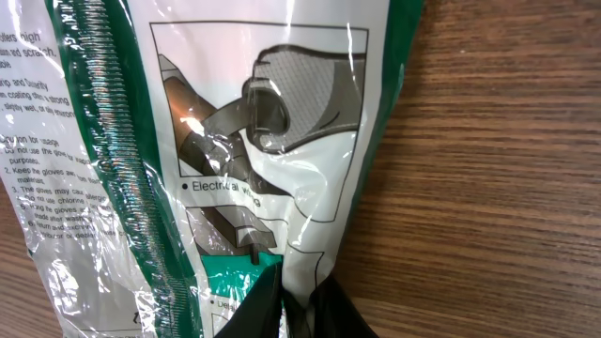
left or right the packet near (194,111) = Left
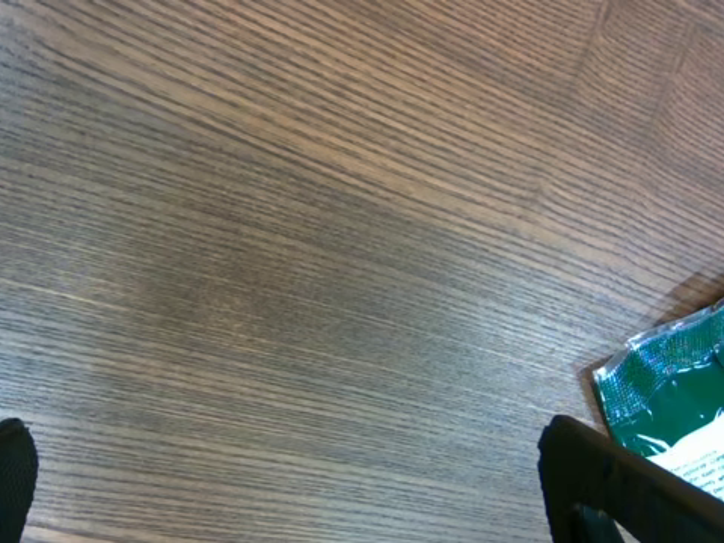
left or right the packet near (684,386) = Right
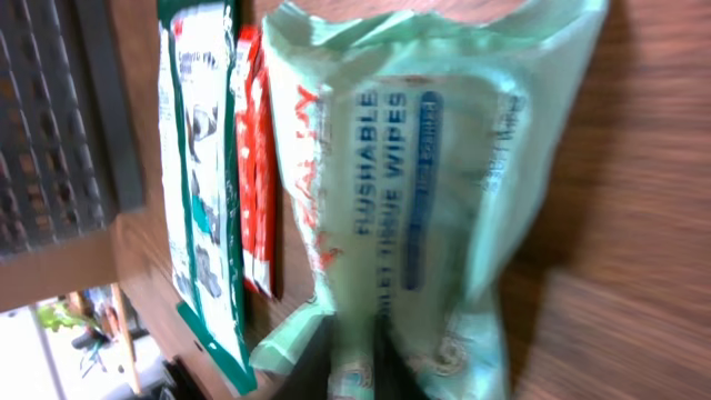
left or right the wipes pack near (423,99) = Right
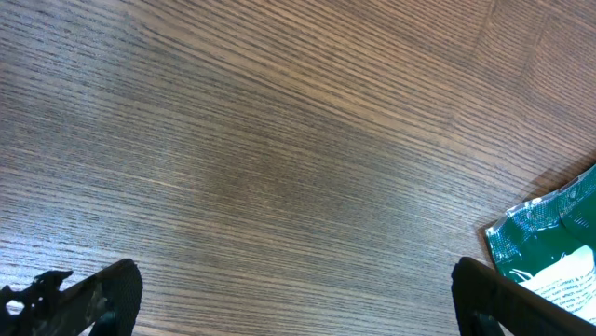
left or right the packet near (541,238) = Right
